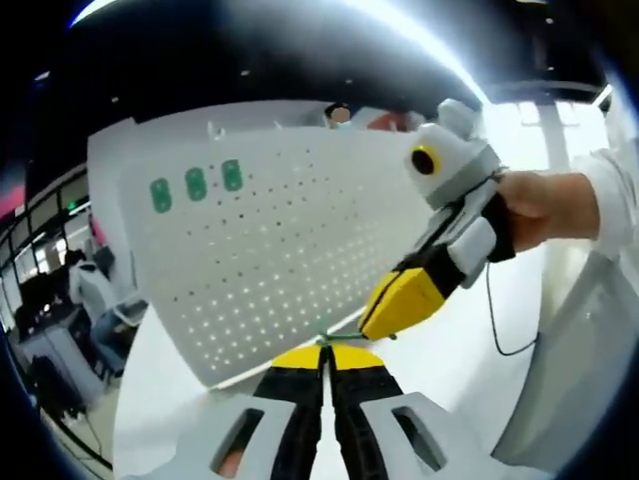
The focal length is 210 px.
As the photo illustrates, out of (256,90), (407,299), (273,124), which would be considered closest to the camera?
(407,299)

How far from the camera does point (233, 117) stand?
91.99 inches

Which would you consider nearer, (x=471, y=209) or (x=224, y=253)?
(x=471, y=209)

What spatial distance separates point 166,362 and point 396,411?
521 millimetres

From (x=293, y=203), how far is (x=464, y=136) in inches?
9.97

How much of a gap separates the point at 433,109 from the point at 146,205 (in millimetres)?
5712

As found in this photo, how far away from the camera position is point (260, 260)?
30.0 centimetres

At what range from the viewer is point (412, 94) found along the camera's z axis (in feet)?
10.194

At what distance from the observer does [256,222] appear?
0.290 metres

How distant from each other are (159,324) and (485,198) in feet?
2.649

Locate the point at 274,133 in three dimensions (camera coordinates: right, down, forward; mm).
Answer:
(-74, -169, 286)

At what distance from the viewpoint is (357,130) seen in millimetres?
381

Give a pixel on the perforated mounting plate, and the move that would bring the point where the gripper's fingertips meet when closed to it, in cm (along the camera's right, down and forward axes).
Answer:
(290, 250), offset (-4.8, -4.1, 20.2)

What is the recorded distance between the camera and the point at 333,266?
1.242ft

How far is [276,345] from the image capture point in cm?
32.8

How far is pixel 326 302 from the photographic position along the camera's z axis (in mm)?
380

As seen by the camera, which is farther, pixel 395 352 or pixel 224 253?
pixel 395 352

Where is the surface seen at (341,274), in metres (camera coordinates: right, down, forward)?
(0.036, 0.056, 0.392)
